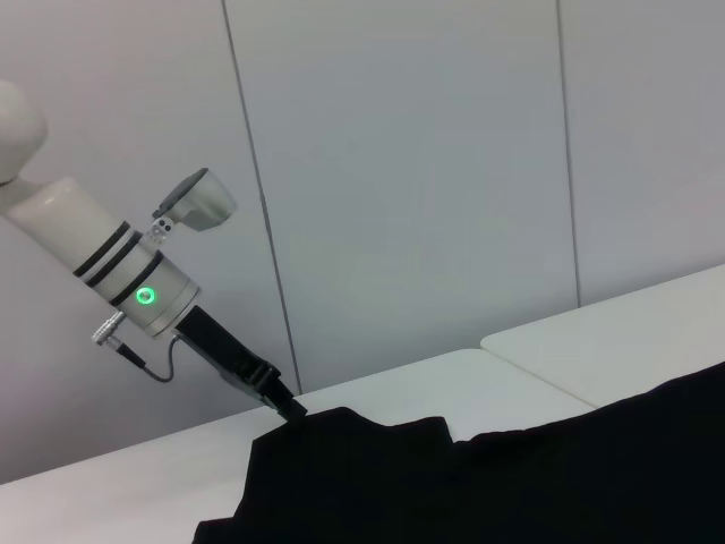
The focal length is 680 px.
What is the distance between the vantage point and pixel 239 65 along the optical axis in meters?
0.74

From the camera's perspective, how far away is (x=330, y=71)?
767 millimetres

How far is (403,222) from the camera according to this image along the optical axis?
833mm

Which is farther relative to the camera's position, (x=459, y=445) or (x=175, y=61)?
(x=175, y=61)

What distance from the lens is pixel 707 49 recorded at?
2.903 ft

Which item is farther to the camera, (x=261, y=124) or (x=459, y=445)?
(x=261, y=124)

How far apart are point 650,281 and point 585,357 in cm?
26.9

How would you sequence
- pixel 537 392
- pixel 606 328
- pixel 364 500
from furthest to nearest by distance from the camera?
pixel 606 328
pixel 537 392
pixel 364 500

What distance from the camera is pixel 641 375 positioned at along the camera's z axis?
2.235 feet

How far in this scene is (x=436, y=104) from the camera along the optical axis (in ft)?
2.65

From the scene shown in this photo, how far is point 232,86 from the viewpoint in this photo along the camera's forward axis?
74.5cm

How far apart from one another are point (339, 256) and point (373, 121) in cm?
16.3

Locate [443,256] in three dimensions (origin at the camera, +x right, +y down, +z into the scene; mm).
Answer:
(93, -21, 857)

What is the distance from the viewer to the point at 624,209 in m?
0.91

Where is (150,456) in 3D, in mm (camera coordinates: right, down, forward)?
(-215, 179, 679)

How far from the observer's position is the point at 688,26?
869mm

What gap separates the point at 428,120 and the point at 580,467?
0.44 metres

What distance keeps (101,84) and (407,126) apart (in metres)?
0.33

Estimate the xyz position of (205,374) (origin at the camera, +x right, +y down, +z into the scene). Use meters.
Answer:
(-0.193, 0.119, 0.812)

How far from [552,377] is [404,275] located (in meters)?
0.23

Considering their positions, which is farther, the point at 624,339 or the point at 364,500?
the point at 624,339

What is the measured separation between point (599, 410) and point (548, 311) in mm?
308

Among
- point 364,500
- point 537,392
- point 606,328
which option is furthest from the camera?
point 606,328
